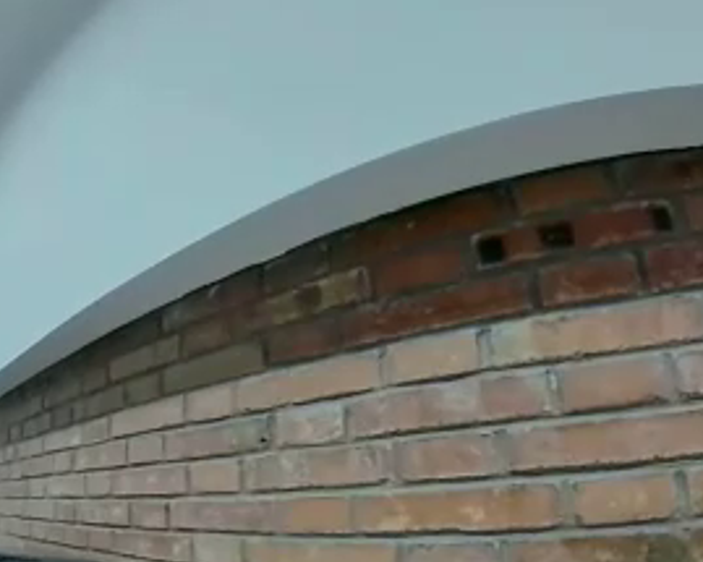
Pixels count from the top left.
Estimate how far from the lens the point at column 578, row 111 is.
approximately 0.349 meters
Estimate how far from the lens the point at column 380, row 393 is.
approximately 0.462 meters
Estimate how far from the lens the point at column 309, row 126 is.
approximately 0.469 meters
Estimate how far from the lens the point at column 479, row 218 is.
approximately 0.492 meters
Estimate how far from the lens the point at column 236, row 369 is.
approximately 0.577 meters
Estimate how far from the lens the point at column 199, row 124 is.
approximately 0.586 meters
